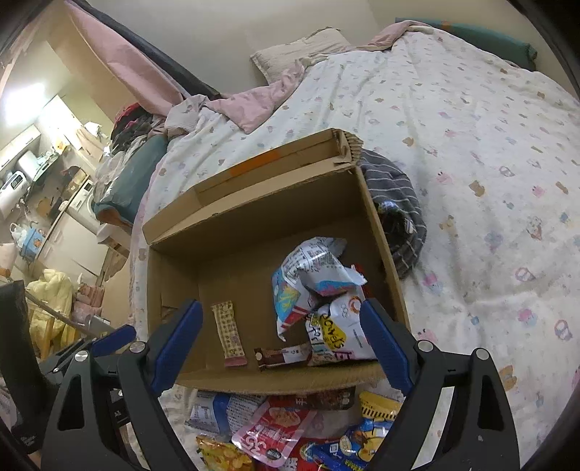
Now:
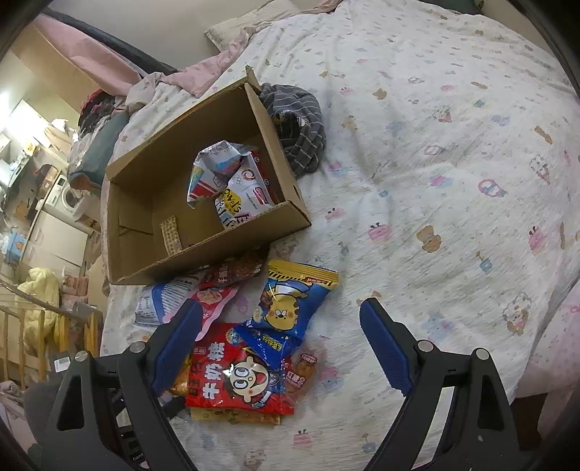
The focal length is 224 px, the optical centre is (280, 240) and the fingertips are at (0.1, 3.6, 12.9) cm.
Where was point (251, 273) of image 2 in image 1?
[338, 403]
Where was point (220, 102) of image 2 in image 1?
[319, 184]
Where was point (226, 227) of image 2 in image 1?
[317, 356]
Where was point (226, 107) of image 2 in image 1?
[323, 189]
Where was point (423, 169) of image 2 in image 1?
[513, 298]
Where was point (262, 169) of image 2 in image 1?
[367, 289]
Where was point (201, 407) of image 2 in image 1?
out of view
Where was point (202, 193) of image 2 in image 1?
[294, 320]
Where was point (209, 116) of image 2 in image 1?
[299, 195]
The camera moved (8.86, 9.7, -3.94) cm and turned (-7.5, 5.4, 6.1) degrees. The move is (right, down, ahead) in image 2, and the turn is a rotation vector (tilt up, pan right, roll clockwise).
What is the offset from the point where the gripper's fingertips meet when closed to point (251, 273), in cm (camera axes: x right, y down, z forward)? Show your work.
Match in image 1: (338, 403)
Lens distortion: too large to triangulate
Estimated depth ≈ 24.1 cm
Right of the camera ≈ -3.3 cm
Down from the camera ≈ 3.6 cm
Offset = (right, down, depth) - fingertips = (-3.3, 3.6, 24.1) - (0.1, 3.6, 12.9) = (-3.4, 0.0, 11.2) cm
Between the fingers? no
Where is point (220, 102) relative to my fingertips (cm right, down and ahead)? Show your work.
Match in image 1: (319, 184)
Lens distortion: too large to triangulate
Estimated depth ≈ 24.4 cm
Right of the camera ≈ -8.0 cm
Down from the camera ≈ -18.1 cm
Offset = (right, down, depth) - fingertips = (-8.0, -18.1, 24.4) - (0.1, 3.6, 12.9) = (-8.1, -21.7, 11.5) cm
Between the fingers? no
